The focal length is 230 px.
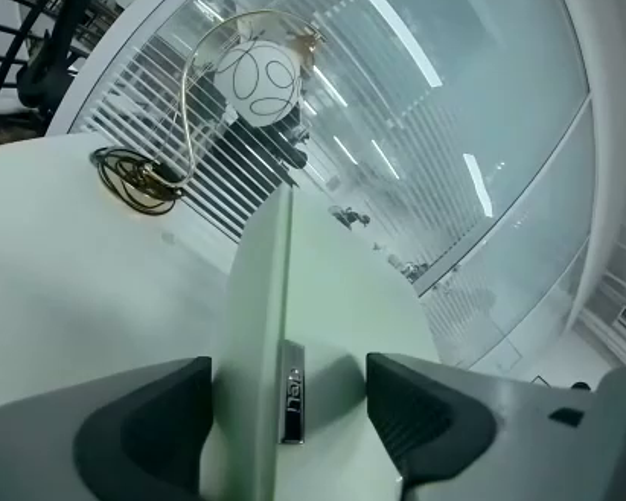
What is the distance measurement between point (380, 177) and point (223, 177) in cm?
37.7

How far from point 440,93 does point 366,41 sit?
0.233 m

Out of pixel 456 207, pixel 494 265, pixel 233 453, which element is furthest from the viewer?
pixel 494 265

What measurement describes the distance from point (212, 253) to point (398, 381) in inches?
15.19

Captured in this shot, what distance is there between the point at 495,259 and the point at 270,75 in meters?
1.007

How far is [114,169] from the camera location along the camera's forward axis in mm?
253

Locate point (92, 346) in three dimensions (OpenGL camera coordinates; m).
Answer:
(-0.177, -0.080, -0.131)

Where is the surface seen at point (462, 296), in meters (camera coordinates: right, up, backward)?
(0.614, -0.187, -0.861)

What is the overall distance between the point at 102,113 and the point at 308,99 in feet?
1.429

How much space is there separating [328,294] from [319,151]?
45.8 centimetres

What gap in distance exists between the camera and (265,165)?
0.471 metres

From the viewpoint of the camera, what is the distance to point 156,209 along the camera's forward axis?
32.1 centimetres

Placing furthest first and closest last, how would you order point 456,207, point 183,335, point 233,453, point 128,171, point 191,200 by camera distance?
point 456,207 → point 191,200 → point 128,171 → point 183,335 → point 233,453

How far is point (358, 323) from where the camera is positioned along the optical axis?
107 mm

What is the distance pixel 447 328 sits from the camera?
0.958m

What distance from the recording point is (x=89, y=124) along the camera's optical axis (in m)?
0.312

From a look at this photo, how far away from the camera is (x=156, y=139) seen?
14.82 inches

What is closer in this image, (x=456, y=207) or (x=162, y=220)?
(x=162, y=220)

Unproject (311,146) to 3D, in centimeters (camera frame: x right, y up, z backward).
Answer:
(-0.1, 22.9, -48.1)

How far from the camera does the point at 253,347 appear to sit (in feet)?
0.249

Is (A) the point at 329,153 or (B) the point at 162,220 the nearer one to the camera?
(B) the point at 162,220

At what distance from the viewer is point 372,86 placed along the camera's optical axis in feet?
1.464

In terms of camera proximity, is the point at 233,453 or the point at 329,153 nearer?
the point at 233,453
